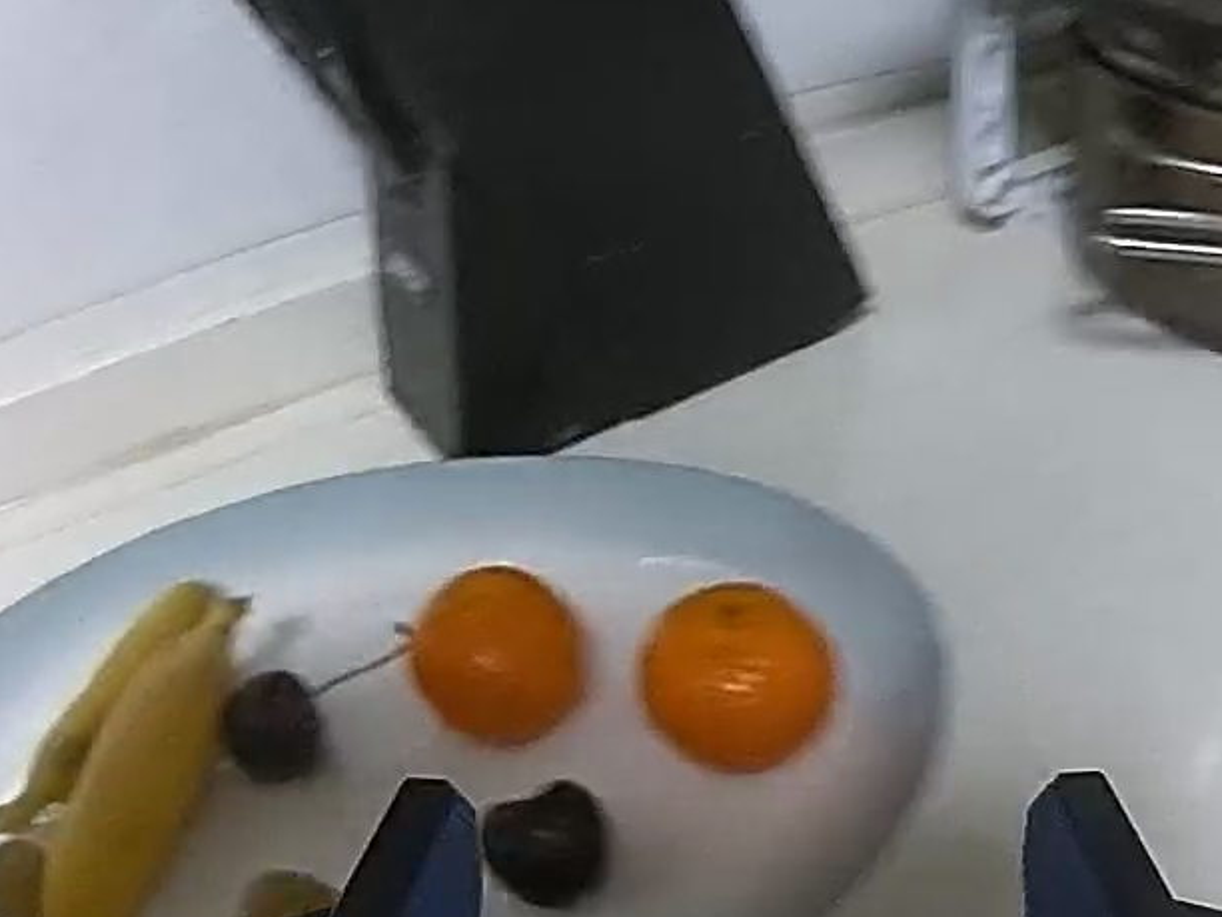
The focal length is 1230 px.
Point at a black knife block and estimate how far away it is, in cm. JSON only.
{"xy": [604, 224], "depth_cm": 39.3}
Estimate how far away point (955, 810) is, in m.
0.290
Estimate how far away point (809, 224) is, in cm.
44.0
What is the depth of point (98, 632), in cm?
34.9
